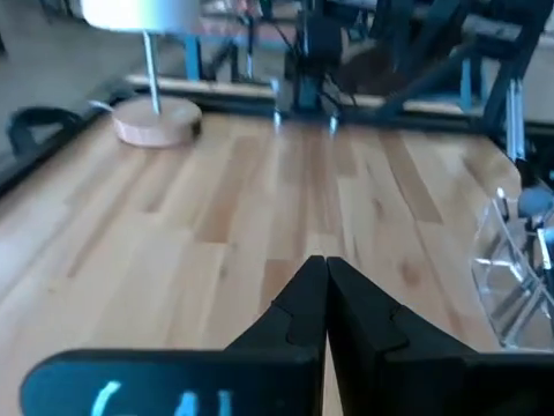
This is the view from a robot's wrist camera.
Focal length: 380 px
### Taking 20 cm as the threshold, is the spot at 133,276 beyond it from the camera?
Yes

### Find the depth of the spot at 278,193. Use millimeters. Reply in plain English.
The spot at 278,193 appears at a camera distance of 504 mm.

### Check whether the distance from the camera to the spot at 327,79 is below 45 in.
Yes

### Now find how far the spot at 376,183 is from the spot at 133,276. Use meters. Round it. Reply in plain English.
A string stretched from the spot at 133,276 to the spot at 376,183 would measure 0.35 m.

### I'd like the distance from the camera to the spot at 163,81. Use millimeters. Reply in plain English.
The camera sees the spot at 163,81 at a depth of 841 mm.

